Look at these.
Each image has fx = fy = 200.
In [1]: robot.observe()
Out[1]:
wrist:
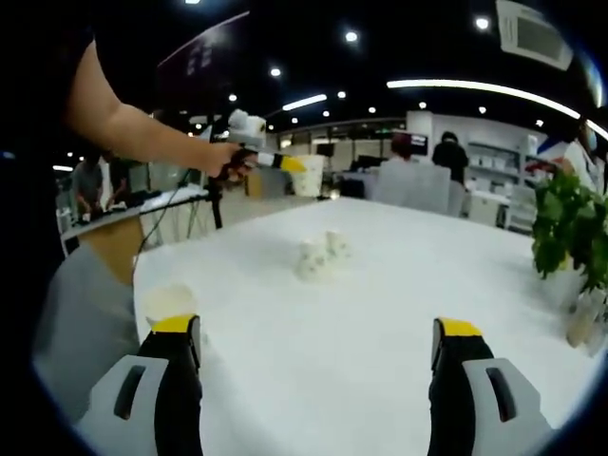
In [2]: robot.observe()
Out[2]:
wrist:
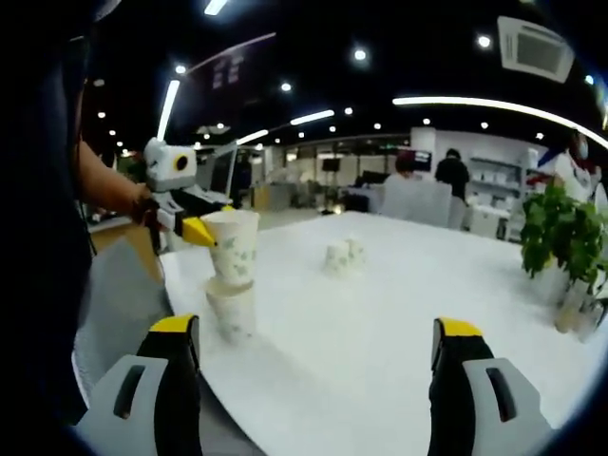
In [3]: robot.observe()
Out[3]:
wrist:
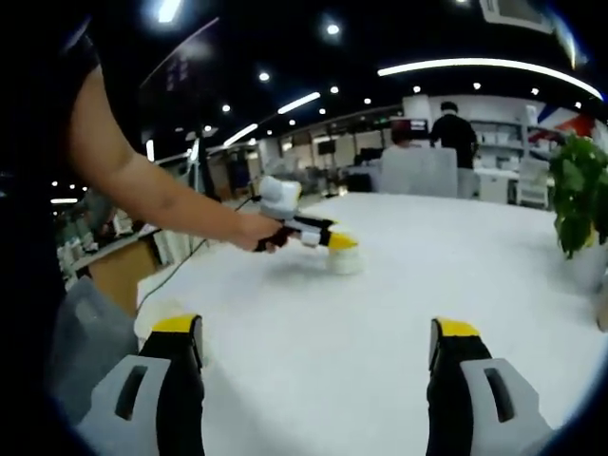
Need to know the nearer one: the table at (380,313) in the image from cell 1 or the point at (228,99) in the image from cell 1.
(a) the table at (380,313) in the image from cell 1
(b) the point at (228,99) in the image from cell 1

a

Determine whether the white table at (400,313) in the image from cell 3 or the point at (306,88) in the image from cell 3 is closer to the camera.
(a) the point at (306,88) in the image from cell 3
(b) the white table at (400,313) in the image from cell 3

b

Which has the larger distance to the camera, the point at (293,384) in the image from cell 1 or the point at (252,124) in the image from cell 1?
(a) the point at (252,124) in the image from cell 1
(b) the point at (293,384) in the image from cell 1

a

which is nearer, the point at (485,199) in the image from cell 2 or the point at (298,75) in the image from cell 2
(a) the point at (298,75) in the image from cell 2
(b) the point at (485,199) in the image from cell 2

a

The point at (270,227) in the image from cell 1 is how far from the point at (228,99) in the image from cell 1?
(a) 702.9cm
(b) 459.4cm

b

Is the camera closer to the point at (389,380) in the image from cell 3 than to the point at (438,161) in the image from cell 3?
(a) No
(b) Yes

b

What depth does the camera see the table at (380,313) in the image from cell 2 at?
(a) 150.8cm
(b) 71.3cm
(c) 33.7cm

c

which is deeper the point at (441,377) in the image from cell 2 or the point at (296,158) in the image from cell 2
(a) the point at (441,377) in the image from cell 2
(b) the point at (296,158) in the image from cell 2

b

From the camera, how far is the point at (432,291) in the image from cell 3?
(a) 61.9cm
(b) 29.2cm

b

